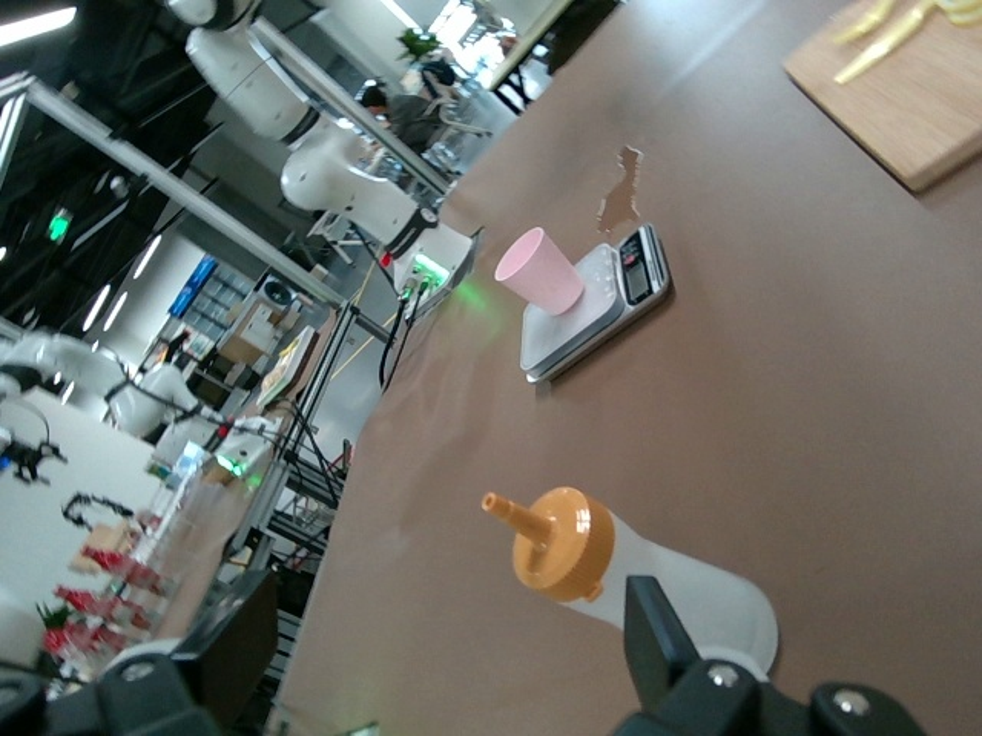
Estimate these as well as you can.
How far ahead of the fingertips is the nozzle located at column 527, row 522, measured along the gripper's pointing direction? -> 121 millimeters
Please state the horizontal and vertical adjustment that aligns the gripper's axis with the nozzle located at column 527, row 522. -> Right: 28 millimeters / down: 28 millimeters
